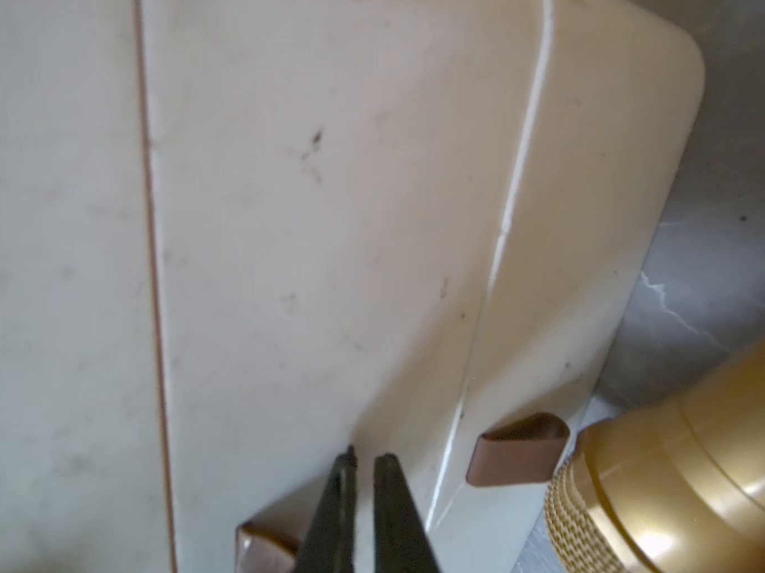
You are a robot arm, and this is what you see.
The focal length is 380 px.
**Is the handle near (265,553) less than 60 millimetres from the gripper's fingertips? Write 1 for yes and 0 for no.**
1

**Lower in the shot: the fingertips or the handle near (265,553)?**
the handle near (265,553)

